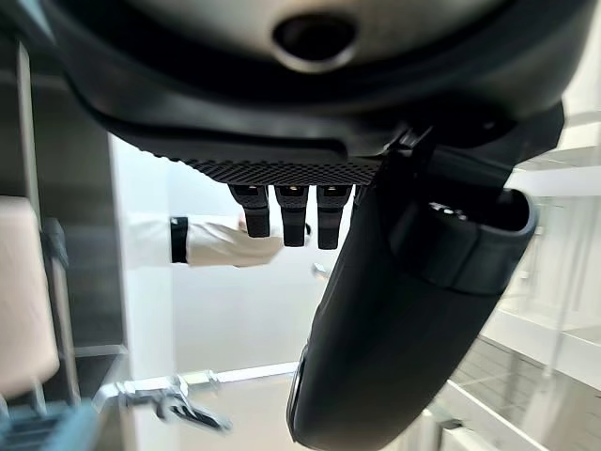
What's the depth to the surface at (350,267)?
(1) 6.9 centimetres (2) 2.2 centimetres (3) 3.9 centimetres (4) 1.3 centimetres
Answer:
1
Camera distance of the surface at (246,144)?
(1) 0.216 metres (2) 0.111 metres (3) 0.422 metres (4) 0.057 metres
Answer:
4
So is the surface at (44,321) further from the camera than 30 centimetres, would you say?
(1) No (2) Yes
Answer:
1
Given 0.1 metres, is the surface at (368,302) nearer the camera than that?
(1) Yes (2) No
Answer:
1
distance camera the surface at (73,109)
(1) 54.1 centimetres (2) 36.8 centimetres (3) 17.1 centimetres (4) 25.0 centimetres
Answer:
2
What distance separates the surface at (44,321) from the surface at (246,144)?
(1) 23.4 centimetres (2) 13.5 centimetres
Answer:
1
